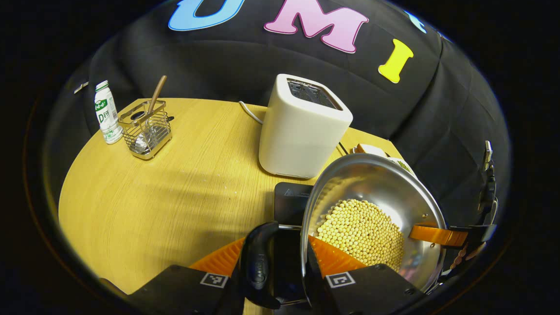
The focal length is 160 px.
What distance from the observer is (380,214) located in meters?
0.209

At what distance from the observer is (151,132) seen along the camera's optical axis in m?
0.227

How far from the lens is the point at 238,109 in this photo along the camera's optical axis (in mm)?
462

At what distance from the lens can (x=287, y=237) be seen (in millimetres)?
150

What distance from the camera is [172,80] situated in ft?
1.412

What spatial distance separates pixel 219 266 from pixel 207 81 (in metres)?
0.630

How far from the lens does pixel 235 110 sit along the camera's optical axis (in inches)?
17.91

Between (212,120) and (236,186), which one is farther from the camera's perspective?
(212,120)

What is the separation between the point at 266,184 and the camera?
28.9cm

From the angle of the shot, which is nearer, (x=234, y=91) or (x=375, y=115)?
(x=234, y=91)

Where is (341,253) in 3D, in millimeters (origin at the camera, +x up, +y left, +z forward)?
(-82, -48, 90)

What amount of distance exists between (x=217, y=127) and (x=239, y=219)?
26.4 centimetres

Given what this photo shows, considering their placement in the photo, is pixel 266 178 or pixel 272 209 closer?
pixel 272 209

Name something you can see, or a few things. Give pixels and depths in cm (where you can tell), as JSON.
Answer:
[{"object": "wire basket", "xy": [146, 132]}, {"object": "black induction cooktop", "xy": [290, 203], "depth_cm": 19.9}, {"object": "bottle", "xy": [106, 113]}, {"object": "wooden table", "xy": [161, 203], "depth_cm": 19.1}, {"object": "steel pot", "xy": [379, 179], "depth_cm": 21.9}, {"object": "white toaster", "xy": [302, 130], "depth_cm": 22.5}]

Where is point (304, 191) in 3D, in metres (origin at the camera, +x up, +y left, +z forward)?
(-0.056, -0.037, 0.222)

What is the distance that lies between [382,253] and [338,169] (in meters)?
0.168

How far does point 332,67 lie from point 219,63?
0.426 meters

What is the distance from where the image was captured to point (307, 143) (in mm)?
243
